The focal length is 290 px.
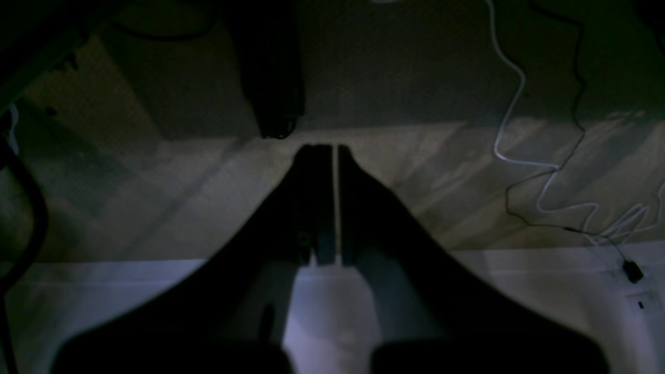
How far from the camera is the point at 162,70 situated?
58.2 centimetres

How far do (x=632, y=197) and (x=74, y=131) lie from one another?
163.7cm

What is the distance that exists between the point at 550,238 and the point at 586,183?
1.034ft

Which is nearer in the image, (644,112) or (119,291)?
(644,112)

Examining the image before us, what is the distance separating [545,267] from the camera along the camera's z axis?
3.789 ft

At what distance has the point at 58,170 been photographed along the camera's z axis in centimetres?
77.7

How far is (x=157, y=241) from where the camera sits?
1.029 metres

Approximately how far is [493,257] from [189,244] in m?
1.184

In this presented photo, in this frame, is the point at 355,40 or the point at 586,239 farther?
the point at 586,239

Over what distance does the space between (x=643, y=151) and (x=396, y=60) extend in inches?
30.37

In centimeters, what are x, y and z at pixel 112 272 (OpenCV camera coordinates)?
(-93.4, 35.9, 119.5)

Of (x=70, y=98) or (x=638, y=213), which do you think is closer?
(x=70, y=98)

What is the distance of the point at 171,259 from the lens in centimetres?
112.2

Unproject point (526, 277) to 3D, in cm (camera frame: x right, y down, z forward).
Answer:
(77.5, 36.3, 113.9)

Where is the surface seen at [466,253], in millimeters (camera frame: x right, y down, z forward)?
(536, 267, 1146)

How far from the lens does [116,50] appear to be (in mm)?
549

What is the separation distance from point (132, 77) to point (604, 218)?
1.485 meters

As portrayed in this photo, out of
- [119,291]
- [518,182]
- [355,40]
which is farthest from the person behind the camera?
[119,291]

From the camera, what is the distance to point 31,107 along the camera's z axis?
0.634m

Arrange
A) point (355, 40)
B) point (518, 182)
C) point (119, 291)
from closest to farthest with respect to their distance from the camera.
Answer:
point (355, 40), point (518, 182), point (119, 291)

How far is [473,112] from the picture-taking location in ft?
2.203

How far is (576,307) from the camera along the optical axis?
1.088 meters

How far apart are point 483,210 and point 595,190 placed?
33.6 centimetres
